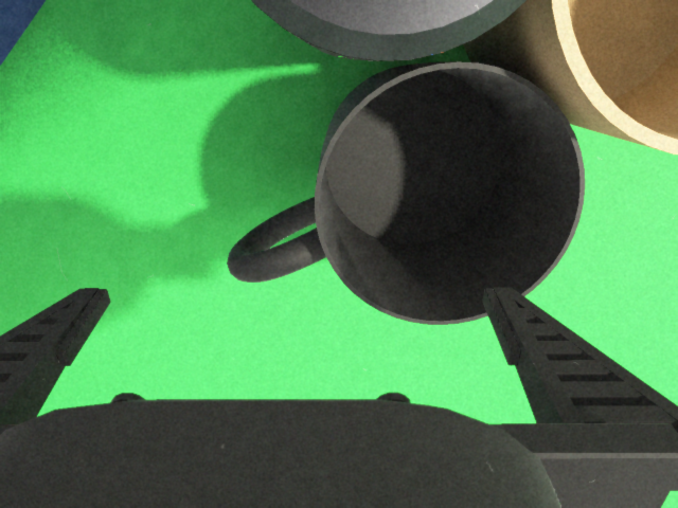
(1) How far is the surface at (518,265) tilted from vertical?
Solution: 0°
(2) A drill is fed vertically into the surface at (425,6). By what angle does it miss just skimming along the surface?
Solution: 90°
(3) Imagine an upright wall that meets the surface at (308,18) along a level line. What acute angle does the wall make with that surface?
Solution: 46°
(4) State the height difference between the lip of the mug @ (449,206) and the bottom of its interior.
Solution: 6.6 centimetres
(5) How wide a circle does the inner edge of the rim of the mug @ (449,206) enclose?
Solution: 7.3 centimetres
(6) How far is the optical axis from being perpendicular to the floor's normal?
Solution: 69°
